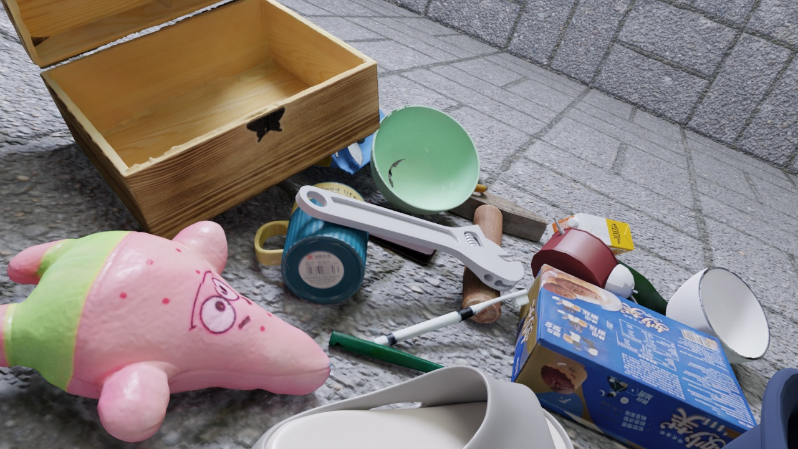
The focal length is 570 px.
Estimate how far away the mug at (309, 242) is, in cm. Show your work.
Opposite edges: (319, 182), (319, 304)
Actual size ≈ 12.1 cm
Size in pixels = 304 − 182 = 122 px
Depth = focal length × actual size / size in pixels = 570 × 12.1 / 122 = 56.5 cm
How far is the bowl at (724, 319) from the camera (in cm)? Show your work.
Opposite edges: (678, 288), (765, 352)
Actual size ≈ 13.2 cm
Size in pixels = √((765 − 678)² + (352 − 288)²) = 108 px
Depth = focal length × actual size / size in pixels = 570 × 13.2 / 108 = 69.7 cm
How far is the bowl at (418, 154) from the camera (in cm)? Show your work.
Opposite edges: (370, 163), (479, 163)
Actual size ≈ 14.6 cm
Size in pixels = 479 − 370 = 109 px
Depth = focal length × actual size / size in pixels = 570 × 14.6 / 109 = 76.3 cm
